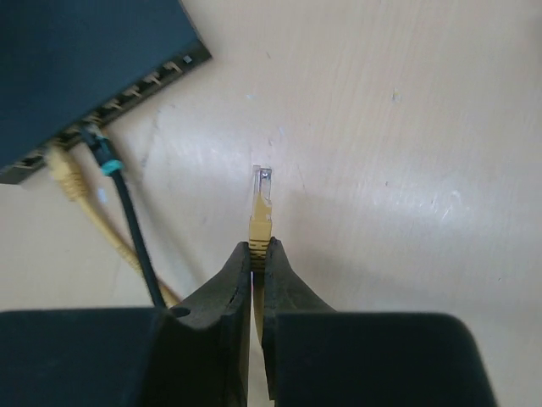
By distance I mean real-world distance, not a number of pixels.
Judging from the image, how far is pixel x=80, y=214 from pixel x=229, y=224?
9.9 cm

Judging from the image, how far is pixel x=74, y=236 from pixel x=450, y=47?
25.7 cm

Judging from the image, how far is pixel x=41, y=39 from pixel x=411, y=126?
22.1 cm

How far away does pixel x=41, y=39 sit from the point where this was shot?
19.4 cm

